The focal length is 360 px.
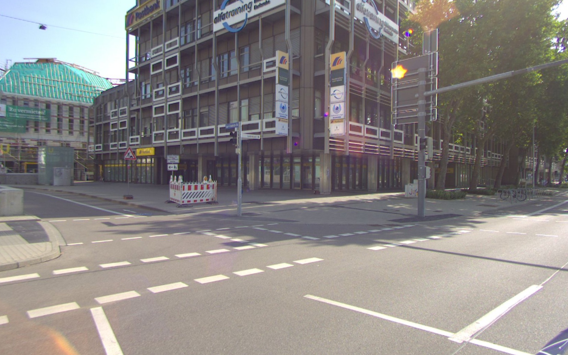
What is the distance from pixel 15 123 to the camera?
172 feet

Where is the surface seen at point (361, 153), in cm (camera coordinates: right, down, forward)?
(674, -200, 3188)

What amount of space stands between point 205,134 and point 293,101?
8.56 meters

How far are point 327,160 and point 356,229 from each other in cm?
1540

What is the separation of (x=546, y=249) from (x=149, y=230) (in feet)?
32.1

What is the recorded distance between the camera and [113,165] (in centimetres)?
4850

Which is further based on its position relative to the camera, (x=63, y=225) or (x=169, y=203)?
(x=169, y=203)

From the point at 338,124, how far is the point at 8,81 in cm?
5621

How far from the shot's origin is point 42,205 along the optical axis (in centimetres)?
1674

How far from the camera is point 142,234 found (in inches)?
368

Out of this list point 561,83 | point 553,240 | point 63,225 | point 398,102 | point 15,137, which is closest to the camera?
point 553,240

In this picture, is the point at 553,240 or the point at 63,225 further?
the point at 63,225

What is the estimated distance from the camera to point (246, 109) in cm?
2833

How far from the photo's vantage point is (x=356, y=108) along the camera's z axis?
96.5 ft

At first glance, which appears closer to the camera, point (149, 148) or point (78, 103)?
point (149, 148)

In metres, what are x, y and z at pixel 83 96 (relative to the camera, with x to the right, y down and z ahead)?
(-34.97, -13.61, 60.84)

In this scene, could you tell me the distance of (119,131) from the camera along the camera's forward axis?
47.7 metres

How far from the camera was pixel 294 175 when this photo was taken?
3344 cm

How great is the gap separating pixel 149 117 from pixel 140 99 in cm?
202

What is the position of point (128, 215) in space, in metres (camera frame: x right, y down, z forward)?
(-6.10, 1.42, 13.87)

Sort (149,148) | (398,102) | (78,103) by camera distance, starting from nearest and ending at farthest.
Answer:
(398,102), (149,148), (78,103)

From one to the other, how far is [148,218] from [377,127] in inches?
828

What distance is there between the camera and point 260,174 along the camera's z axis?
3647 cm
